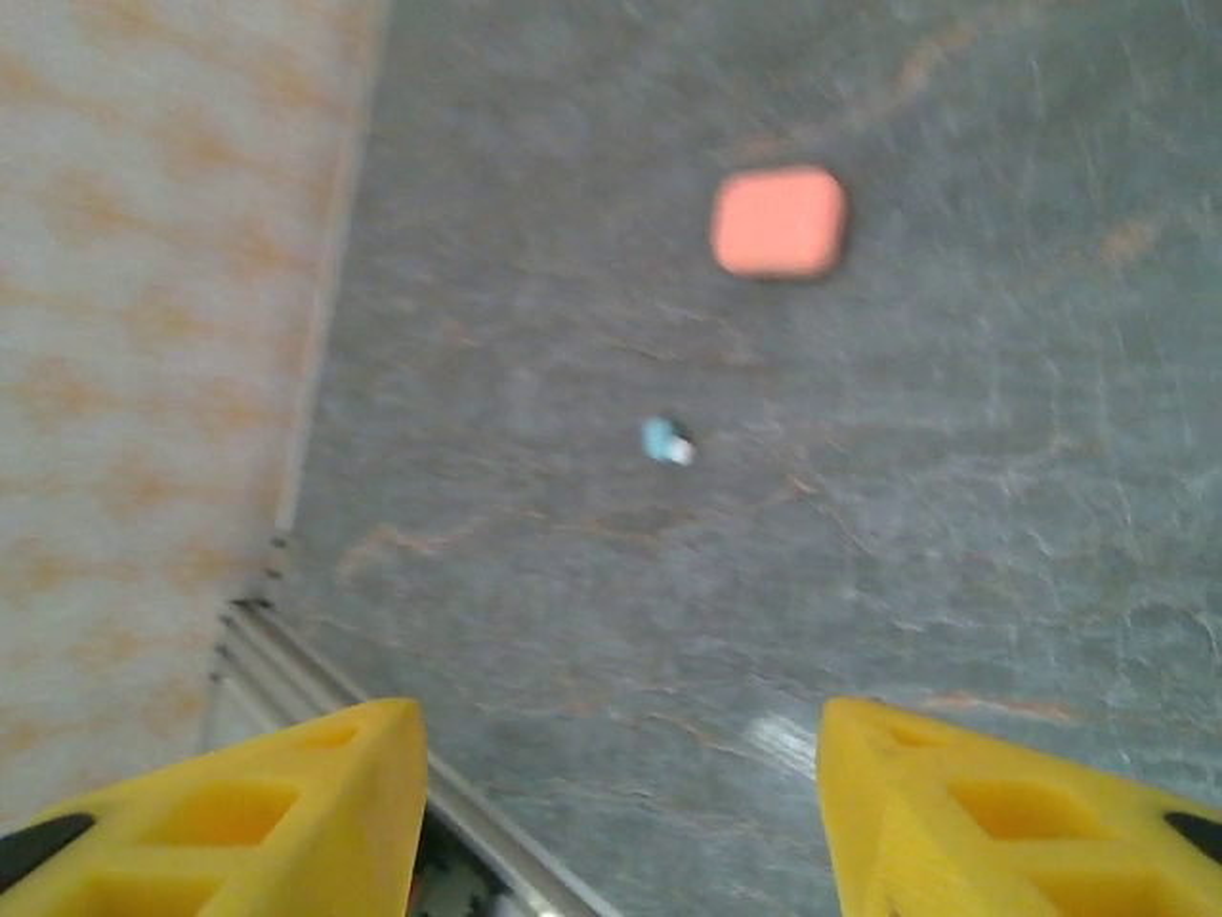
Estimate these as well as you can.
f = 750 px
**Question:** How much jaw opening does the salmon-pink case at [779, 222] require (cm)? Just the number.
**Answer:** 6.1

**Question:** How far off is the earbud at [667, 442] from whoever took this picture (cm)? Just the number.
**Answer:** 36.8

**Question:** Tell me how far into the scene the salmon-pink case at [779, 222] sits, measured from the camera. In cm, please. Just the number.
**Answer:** 32.4

